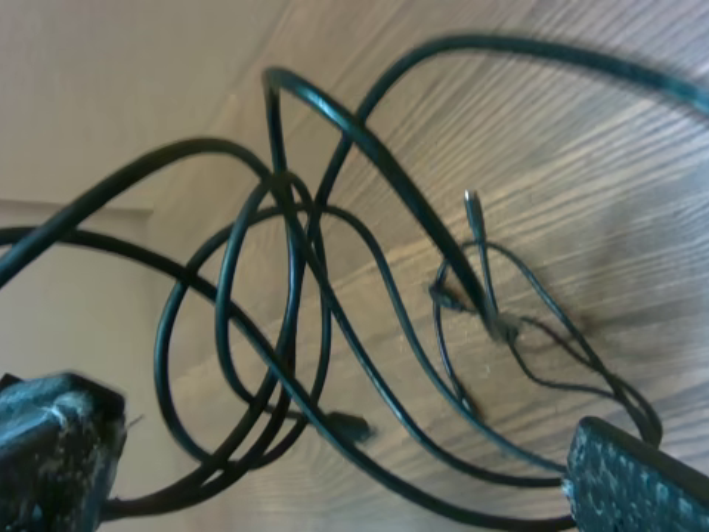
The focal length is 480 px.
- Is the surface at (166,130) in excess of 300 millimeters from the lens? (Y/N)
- Y
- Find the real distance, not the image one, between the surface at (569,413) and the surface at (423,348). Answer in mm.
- They're about 139 millimeters apart.
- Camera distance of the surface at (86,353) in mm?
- It's 941 millimeters away.
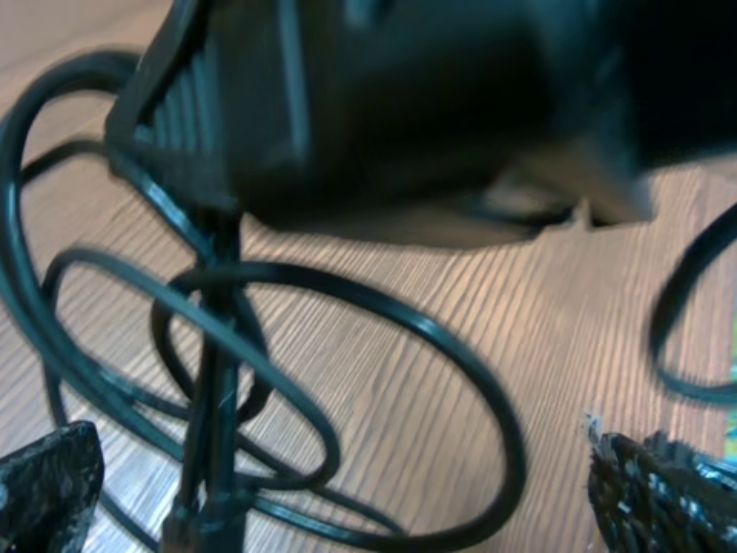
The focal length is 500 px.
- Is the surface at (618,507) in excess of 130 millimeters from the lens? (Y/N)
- N
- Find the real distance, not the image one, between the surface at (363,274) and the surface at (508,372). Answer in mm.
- They're about 148 millimeters apart.
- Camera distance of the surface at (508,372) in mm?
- It's 408 millimeters away.
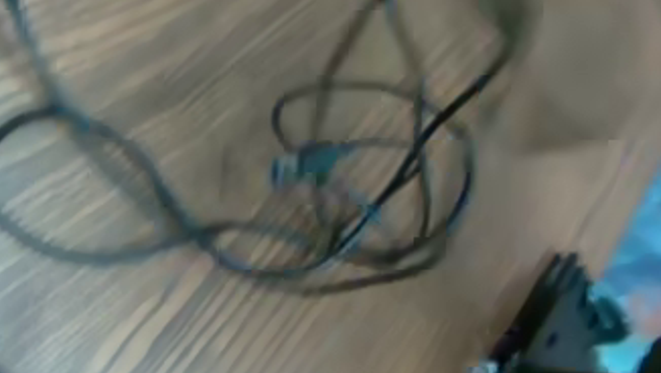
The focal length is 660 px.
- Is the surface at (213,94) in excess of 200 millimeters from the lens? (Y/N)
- Y
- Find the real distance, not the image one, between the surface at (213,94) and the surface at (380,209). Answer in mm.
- They're about 142 millimeters apart.
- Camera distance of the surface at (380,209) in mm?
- It's 442 millimeters away.
